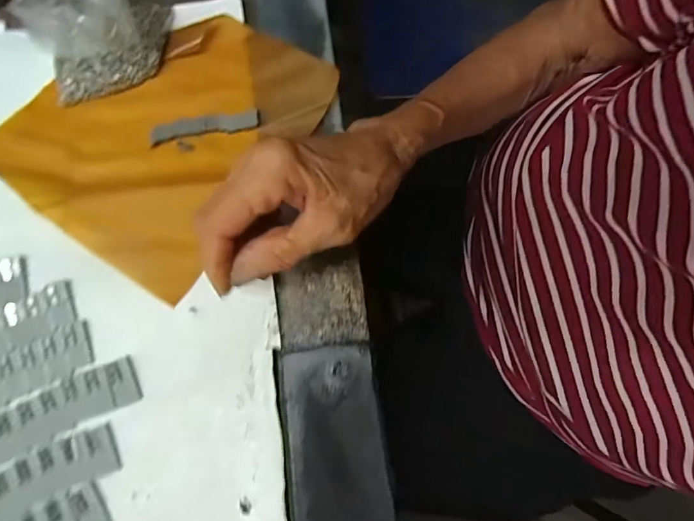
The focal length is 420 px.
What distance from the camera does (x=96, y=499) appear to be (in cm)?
24.6

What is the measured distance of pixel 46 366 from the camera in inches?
10.15

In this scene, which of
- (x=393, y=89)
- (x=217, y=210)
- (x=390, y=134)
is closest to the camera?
(x=217, y=210)

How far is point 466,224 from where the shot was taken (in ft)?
1.188

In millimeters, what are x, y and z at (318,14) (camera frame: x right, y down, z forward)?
(-22, -186, 308)

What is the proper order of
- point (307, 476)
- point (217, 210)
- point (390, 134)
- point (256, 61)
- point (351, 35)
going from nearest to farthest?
1. point (217, 210)
2. point (390, 134)
3. point (307, 476)
4. point (256, 61)
5. point (351, 35)

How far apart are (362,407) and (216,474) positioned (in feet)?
0.304

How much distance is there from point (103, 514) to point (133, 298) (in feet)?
0.396

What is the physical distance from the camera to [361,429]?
0.833ft

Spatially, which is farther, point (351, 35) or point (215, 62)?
point (351, 35)

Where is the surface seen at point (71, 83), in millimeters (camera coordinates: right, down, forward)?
(-194, -125, 286)

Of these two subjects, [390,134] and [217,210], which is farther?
[390,134]

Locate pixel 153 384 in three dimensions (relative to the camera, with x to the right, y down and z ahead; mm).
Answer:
(-118, 75, 260)

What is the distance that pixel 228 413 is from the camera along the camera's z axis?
0.259m

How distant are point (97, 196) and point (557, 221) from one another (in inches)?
11.51

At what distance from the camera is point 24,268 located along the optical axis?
268 millimetres

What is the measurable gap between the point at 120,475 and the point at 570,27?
1.277 feet

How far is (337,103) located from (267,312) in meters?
0.152

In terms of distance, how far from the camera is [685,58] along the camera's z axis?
188 millimetres

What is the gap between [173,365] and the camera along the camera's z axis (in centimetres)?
26.2

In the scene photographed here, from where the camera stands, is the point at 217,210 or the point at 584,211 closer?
the point at 217,210

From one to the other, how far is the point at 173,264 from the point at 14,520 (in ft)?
0.532

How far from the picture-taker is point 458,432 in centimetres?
40.7
